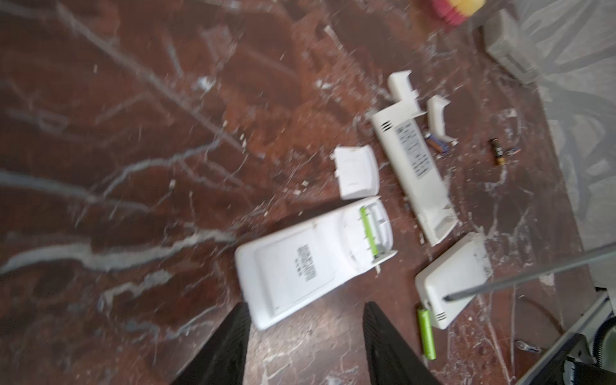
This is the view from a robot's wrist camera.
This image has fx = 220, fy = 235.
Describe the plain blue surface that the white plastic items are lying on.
It's not plain blue; it's reddish-brown with pale veins.

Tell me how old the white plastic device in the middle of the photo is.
The photo doesn't show how old the device is, so I can't tell.

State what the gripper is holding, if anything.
The gripper's dark fingers are open and don't appear to be holding anything.

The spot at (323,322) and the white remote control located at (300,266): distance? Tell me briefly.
Just about 5.6 cm.

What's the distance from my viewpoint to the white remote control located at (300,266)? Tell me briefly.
Roughly 16.2 cm.

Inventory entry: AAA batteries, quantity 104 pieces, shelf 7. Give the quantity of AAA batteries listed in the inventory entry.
104 pieces

